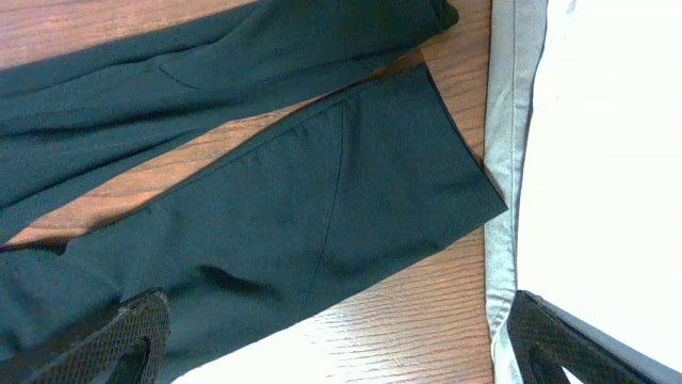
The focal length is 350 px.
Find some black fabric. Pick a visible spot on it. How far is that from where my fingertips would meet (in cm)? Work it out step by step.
Where the fingertips would meet: pixel (337, 317), depth ≈ 9.5 cm
Black fabric: pixel (354, 188), depth ≈ 25.2 cm
Ahead = object depth - fingertip depth = 25.2 - 9.5 = 15.7 cm
Right of the fingertips ≈ 1.2 cm
Down from the fingertips ≈ -3.6 cm
Straight-line distance = √(ahead² + right² + down²) = √(15.7² + 1.2² + (-3.6)²) = 16.2 cm
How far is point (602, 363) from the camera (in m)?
0.063
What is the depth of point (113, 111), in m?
0.260
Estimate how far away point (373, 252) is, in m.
0.252
